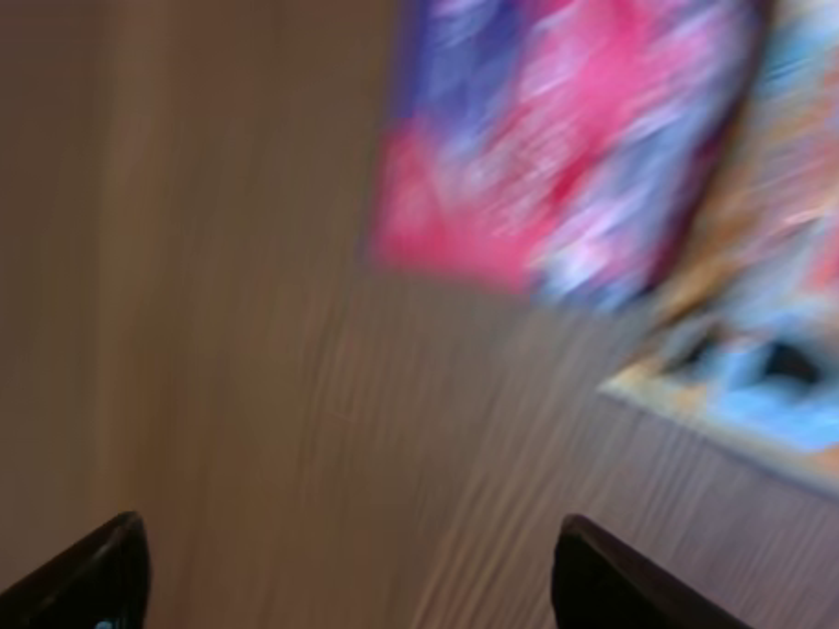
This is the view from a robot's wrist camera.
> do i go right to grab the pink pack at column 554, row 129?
yes
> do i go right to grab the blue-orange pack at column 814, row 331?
yes
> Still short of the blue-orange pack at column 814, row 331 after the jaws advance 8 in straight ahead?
no
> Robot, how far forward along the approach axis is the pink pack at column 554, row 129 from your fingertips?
approx. 0.161 m
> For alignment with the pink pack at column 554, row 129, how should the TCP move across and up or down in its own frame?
0.076 m right, 0.047 m up
